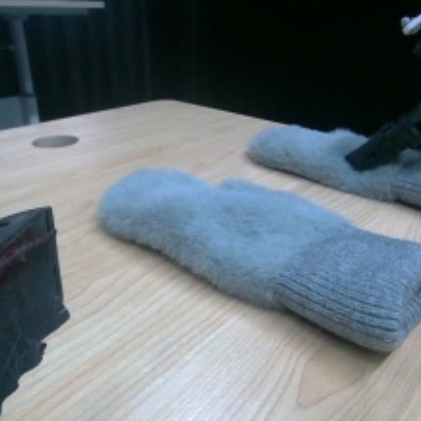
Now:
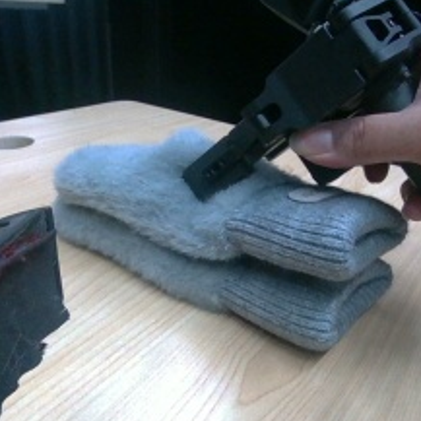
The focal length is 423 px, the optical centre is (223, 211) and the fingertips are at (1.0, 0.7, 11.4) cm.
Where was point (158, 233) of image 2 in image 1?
[209, 227]
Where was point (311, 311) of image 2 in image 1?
[376, 308]
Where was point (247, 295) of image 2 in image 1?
[304, 291]
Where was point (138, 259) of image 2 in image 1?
[189, 252]
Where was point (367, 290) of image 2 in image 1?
out of view
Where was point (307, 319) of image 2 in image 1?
[372, 316]
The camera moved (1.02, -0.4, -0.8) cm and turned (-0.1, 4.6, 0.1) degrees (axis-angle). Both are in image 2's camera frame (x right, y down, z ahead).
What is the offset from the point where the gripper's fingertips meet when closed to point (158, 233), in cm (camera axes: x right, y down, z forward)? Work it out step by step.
Same point in image 1: (209, 227)
Lens distortion: small
Corrected for the turn = (209, 227) rotated by (0.1, -4.6, -0.1) degrees = (175, 226)
Disparity in x = 175 - 158 = 17 px
Pixels from centre = 175 - 223 = -48 px
Depth = (focal length × move right - pixels from centre × move ahead) / disparity = (423 × 1.02 - (-48) × (-0.8)) / 17 = (431.46 - 38.4) / 17 = 393.06 / 17 = 23.1 cm
Right of the camera = (x - centre x) × depth / focal length = (158 - 223) × 23.1 / 423 = -3.5 cm
Down from the camera = (y - centre y) × depth / focal length = (233 - 211) × 23.1 / 423 = 1.2 cm
From the fingertips = (right, down, depth) - fingertips = (-3.5, 1.2, 23.1) - (1.0, 0.7, 11.4) = (-4.5, 0.5, 11.7) cm
Would the fingertips close on that exact spot? no
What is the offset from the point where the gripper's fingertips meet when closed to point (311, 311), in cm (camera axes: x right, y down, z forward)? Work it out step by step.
Same point in image 1: (376, 308)
Lens distortion: small
Corrected for the turn = (376, 308) rotated by (0.1, -4.6, -0.1) degrees = (339, 305)
Disparity in x = 339 - 311 = 28 px
Pixels from centre = 339 - 223 = 116 px
Depth = (focal length × move right - pixels from centre × move ahead) / disparity = (423 × 1.02 - 116 × (-0.8)) / 28 = (431.46 - (-92.8)) / 28 = 524.26 / 28 = 18.7 cm
Right of the camera = (x - centre x) × depth / focal length = (311 - 223) × 18.7 / 423 = 3.9 cm
Down from the camera = (y - centre y) × depth / focal length = (311 - 211) × 18.7 / 423 = 4.4 cm
From the fingertips = (right, down, depth) - fingertips = (3.9, 4.4, 18.7) - (1.0, 0.7, 11.4) = (2.9, 3.7, 7.3) cm
Would the fingertips close on that exact spot? no
